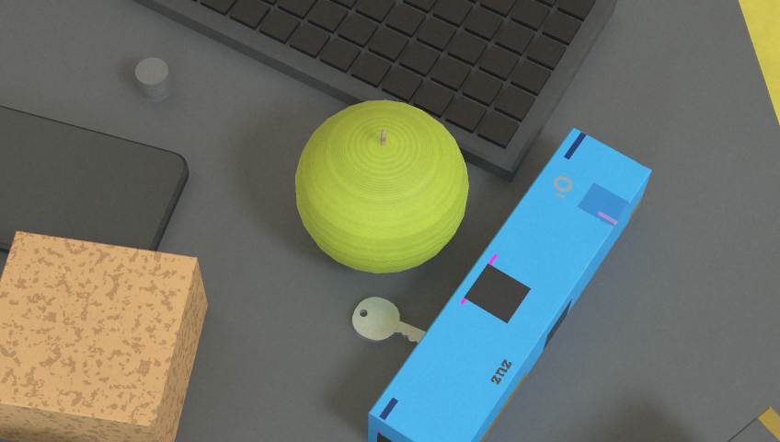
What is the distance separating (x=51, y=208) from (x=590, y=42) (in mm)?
299

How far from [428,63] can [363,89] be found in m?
0.037

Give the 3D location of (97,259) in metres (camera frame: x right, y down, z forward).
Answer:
(-0.134, 0.017, 0.610)

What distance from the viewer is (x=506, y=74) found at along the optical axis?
708 mm

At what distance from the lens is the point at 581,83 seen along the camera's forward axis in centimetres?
72.7

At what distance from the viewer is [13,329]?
592 mm

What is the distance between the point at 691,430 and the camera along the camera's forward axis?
0.630 metres

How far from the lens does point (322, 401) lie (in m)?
0.634

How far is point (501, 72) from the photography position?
0.708 meters

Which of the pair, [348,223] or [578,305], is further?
[578,305]

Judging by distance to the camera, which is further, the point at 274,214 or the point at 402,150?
the point at 274,214

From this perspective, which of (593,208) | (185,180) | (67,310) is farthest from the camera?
(185,180)

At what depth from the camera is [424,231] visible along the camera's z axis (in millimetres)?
617

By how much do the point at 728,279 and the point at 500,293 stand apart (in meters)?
0.128

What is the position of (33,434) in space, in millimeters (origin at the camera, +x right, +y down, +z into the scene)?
(-162, 97, 607)

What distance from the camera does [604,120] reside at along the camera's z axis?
715 millimetres

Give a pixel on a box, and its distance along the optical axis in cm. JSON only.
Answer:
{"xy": [512, 298], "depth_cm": 62.0}

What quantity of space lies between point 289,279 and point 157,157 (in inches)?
3.78
